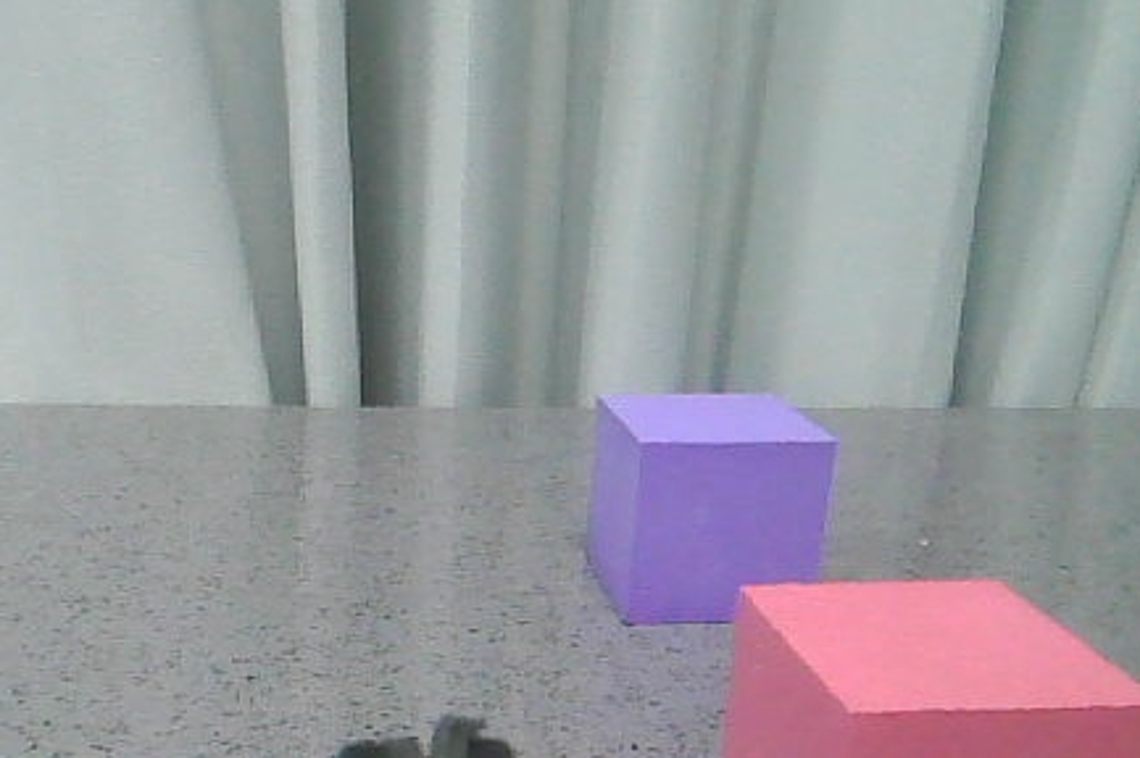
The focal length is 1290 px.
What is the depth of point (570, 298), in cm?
67.9
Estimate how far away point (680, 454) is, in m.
0.387
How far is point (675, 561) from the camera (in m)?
0.399
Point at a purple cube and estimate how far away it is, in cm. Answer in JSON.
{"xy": [709, 506], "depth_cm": 39.3}
